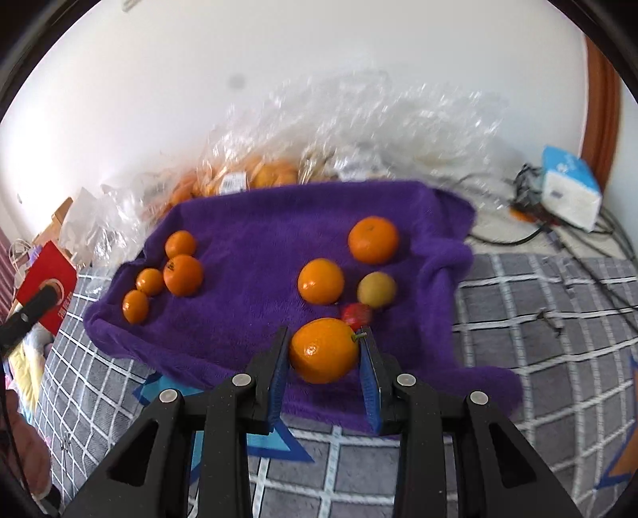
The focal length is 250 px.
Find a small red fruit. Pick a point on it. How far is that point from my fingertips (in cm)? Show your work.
Where the fingertips would meet: at (325, 338), depth ≈ 12.9 cm
Small red fruit: at (357, 315), depth ≈ 15.4 cm
Forward = object depth - fingertip depth = 15.4 - 12.9 = 2.5 cm
Right of the fingertips ≈ 2.1 cm
Down from the fingertips ≈ -0.8 cm
Total distance = √(forward² + right² + down²) = √(2.5² + 2.1² + (-0.8)²) = 3.4 cm
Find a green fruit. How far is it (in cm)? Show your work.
Pixel: (377, 288)
Opposite edges: (360, 282), (394, 297)
Span in pixels = √((394 - 360)² + (297 - 282)²) = 37 px
Actual span ≈ 2.6 cm
Distance = focal length × actual span / span in pixels = 250 × 2.6 / 37 = 17.6 cm
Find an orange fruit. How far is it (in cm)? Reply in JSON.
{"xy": [324, 349], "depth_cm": 9.9}
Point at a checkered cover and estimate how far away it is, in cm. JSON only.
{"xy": [344, 479], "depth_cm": 10.5}
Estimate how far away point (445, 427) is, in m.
0.063
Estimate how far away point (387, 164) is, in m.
0.258
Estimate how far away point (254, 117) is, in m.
0.297
